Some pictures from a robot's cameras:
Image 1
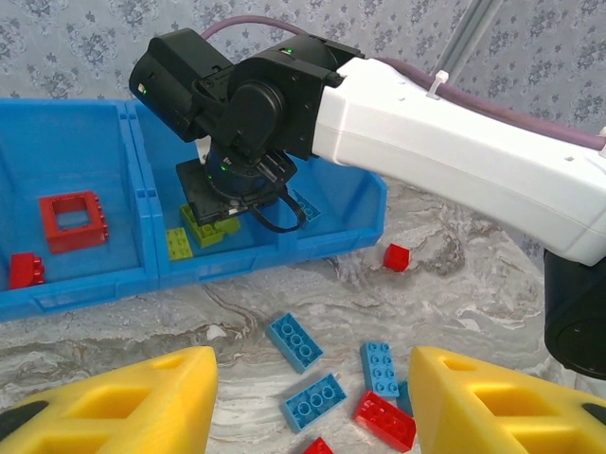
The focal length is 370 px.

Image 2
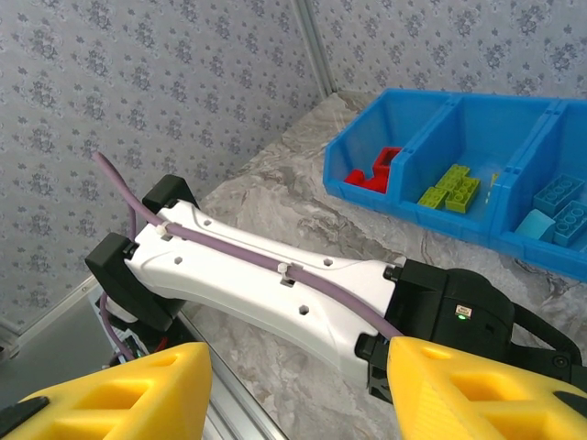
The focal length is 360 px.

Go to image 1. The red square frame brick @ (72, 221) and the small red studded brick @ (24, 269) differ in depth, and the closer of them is the small red studded brick.
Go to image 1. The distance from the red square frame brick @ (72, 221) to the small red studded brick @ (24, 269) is 0.095m.
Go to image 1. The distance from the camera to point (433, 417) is 0.076m.
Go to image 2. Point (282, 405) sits 0.465m from the camera.
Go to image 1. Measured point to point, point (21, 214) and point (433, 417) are 0.520m apart.
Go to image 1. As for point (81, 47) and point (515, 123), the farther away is point (81, 47).
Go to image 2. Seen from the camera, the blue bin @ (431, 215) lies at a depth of 0.527m.
